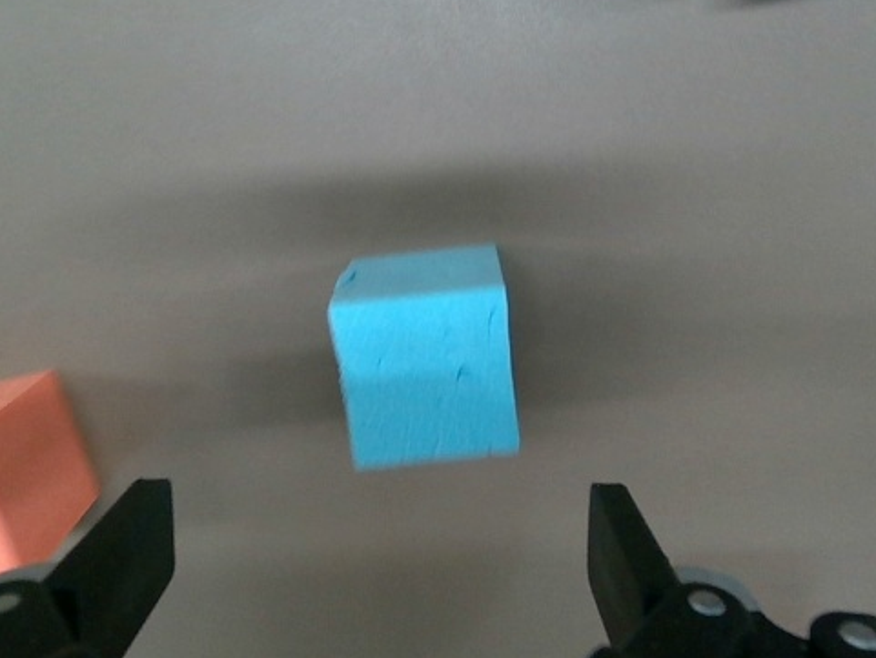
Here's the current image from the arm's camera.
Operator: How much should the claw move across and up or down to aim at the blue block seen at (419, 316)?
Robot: Right 0.7 centimeters and up 2.9 centimeters.
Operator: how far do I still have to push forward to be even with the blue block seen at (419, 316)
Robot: 6.7 centimeters.
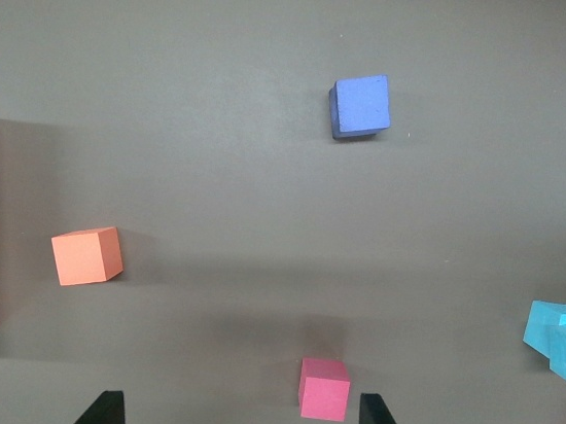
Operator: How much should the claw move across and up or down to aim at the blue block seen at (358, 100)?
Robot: Right 11.2 centimeters and up 20.8 centimeters.
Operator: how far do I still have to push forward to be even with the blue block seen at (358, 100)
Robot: 30.9 centimeters.
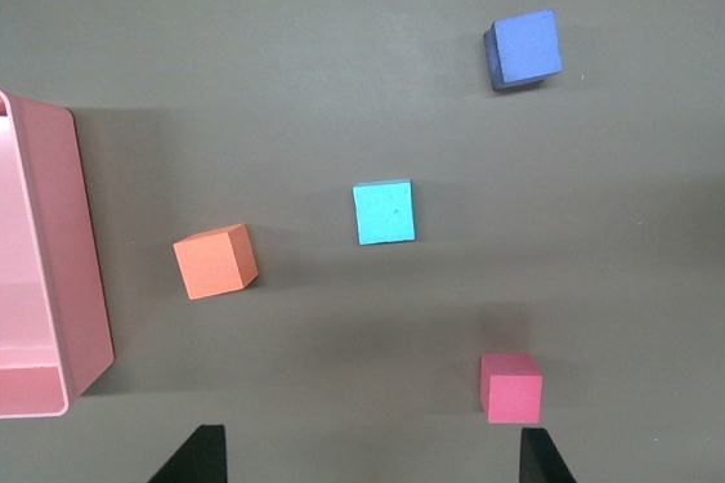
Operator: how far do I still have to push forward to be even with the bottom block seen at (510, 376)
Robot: 37.9 centimeters.
